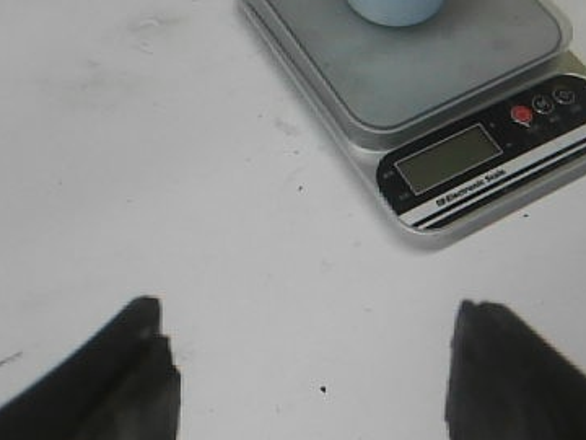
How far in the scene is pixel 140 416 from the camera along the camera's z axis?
105 millimetres

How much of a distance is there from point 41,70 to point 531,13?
27.3cm

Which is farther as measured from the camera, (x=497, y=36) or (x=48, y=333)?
(x=497, y=36)

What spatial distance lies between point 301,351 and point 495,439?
273mm

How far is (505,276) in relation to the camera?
393mm

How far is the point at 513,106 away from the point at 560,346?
0.414ft

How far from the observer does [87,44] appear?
1.502 ft

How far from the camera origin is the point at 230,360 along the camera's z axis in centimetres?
37.0

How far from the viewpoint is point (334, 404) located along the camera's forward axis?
14.22 inches

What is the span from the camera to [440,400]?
363 mm

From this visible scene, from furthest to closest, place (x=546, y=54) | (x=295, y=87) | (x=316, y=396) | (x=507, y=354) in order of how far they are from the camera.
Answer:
(x=295, y=87) → (x=546, y=54) → (x=316, y=396) → (x=507, y=354)

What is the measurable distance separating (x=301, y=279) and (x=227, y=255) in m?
0.04

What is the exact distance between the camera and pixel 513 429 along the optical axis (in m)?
0.10

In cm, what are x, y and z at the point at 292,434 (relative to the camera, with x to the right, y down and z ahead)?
(0.0, 9.3, 35.5)

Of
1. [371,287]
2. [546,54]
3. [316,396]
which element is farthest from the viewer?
[546,54]

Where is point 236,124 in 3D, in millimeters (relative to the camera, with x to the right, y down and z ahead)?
(-31, -52, 434)

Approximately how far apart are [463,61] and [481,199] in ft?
0.25

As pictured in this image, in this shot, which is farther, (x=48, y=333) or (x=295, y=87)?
(x=295, y=87)

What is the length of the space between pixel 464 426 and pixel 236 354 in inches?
10.37

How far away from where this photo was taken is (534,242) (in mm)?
403

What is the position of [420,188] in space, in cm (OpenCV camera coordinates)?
(6.3, -1.6, 39.3)

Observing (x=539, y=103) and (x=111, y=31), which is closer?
(x=539, y=103)

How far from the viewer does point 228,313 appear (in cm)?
38.1
